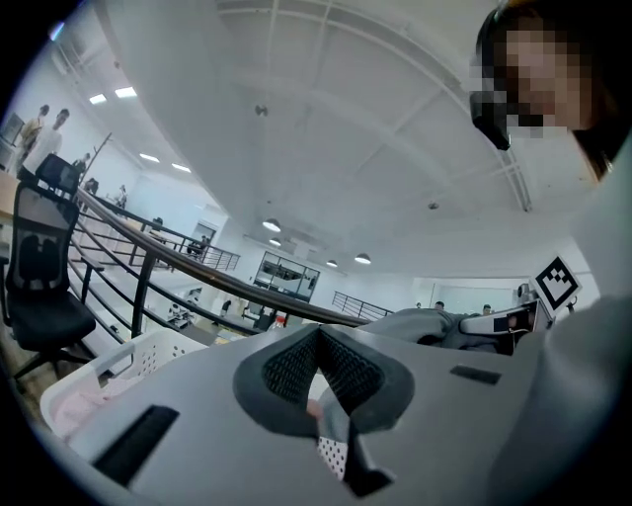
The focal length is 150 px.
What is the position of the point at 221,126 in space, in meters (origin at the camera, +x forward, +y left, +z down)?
(1.917, 1.716, -2.227)

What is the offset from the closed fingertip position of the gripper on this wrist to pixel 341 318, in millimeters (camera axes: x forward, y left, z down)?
(712, -125, 340)

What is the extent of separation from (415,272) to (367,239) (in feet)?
6.845

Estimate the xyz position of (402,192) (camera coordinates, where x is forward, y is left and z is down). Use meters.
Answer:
(3.063, -1.938, -1.360)

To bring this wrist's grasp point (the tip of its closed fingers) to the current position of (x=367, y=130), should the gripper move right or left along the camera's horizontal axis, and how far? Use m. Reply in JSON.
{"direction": "right", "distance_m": 0.836}

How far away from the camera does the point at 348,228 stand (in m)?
5.279

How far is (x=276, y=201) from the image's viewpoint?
495.9 cm

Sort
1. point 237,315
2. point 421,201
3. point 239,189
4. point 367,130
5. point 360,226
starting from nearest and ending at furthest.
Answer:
point 367,130 < point 421,201 < point 239,189 < point 360,226 < point 237,315

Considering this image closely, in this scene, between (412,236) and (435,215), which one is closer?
(435,215)

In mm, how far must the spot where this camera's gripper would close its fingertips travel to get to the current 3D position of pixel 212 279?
770

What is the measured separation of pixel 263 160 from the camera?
3.387 m

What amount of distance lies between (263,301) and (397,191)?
3580 millimetres

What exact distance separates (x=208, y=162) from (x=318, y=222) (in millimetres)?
3973

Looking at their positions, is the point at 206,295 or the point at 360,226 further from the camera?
the point at 206,295

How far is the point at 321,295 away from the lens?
7.511m

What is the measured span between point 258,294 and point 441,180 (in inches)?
140.89

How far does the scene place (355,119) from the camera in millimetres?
1948

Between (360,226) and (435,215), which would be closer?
(435,215)

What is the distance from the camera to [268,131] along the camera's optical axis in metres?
2.561

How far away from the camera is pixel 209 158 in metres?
2.226

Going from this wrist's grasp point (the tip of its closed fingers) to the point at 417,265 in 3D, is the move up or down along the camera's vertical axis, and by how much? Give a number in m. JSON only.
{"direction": "down", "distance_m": 0.373}

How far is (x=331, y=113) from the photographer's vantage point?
196.4cm

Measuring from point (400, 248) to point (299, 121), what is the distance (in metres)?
4.651

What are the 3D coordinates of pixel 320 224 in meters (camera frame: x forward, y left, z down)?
(5.640, -0.082, -1.004)

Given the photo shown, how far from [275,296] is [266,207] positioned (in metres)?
5.392

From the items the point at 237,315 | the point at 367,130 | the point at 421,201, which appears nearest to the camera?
the point at 367,130

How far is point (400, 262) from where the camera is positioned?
4.613 metres
